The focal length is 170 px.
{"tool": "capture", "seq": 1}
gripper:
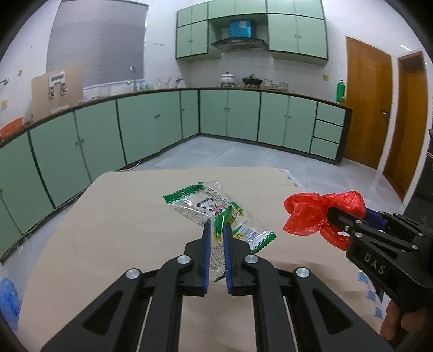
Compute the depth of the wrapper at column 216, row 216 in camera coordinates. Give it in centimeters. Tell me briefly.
Close to 15 cm.
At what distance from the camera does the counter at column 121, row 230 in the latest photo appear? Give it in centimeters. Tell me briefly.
Approximately 25 cm.
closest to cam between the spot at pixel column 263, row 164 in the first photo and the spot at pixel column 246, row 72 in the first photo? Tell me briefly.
That would be the spot at pixel column 263, row 164 in the first photo.
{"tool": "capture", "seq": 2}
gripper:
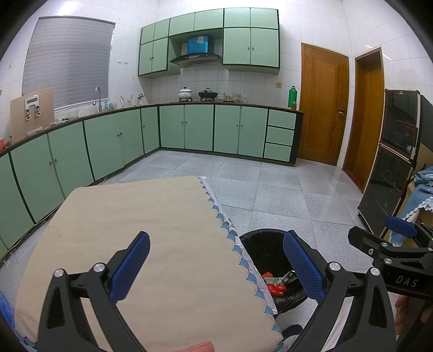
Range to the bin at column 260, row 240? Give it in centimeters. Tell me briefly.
Maybe 65 cm.
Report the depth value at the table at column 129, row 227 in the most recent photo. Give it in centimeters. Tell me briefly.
36 cm from the camera.
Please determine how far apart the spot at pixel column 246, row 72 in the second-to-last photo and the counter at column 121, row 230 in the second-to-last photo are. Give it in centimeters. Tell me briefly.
Best guess: 273 cm.
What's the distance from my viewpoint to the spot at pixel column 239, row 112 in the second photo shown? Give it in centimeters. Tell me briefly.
It's about 202 cm away.
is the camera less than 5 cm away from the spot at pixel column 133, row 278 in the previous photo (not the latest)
No.
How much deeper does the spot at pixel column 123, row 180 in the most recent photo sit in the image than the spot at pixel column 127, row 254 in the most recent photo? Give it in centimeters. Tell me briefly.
by 157 cm
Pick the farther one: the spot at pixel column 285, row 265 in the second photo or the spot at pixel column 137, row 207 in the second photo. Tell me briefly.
It would be the spot at pixel column 285, row 265 in the second photo.
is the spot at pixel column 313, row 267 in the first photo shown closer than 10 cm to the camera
No.
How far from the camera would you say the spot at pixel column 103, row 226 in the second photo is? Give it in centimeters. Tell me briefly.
Somewhere near 34 cm.
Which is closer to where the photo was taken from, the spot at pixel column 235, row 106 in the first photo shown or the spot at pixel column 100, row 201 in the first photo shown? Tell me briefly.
That's the spot at pixel column 100, row 201 in the first photo shown.
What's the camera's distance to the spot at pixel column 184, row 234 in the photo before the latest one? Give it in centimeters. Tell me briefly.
It's about 25 cm away.
